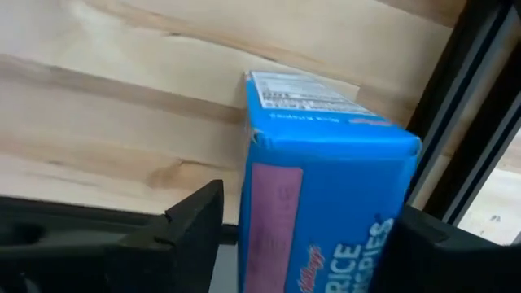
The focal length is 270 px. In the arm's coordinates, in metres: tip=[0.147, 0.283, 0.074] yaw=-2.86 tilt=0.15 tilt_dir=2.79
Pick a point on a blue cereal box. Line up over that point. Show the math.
Blue cereal box: at (326, 195)
Where the gripper would land: (290, 191)
Gap right in the image ≈ -0.001 m
Gap up in the image ≈ 0.026 m
Image right, in the arm's axes = (cos(yaw), sin(yaw)) = (cos(-2.86), sin(-2.86)) = (-0.961, -0.278)
Image up, in the arm's axes = (-sin(yaw), cos(yaw)) = (0.278, -0.961)
Move = gap right × image right + gap up × image up = -0.001 × (-0.961, -0.278) + 0.026 × (0.278, -0.961) = (0.008, -0.025) m
New position = tip + move = (0.147, 0.283) + (0.008, -0.025) = (0.155, 0.258) m
Distance to move = √(0.008² + (-0.025)²) = 0.026 m
Lined up before the move (within 0.02 m)? 0.026 ≥ 0.02, so no
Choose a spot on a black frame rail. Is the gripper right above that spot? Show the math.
Black frame rail: at (480, 122)
Where the gripper would land: (290, 191)
Gap right in the image ≈ 0.168 m
Gap up in the image ≈ -0.006 m (as if seen from straight overhead; perspective puts the point's pixel above the landing spot)
Image right, in the arm's axes = (cos(yaw), sin(yaw)) = (cos(-2.86), sin(-2.86)) = (-0.961, -0.278)
Image up, in the arm's axes = (-sin(yaw), cos(yaw)) = (0.278, -0.961)
Move = gap right × image right + gap up × image up = 0.168 × (-0.961, -0.278) + (-0.006) × (0.278, -0.961) = (-0.163, -0.041) m
New position = tip + move = (0.147, 0.283) + (-0.163, -0.041) = (-0.016, 0.242) m
Distance to move = √((-0.163)² + (-0.041)²) = 0.168 m
Lined up (within 0.02 m)? 0.168 ≥ 0.02, so no
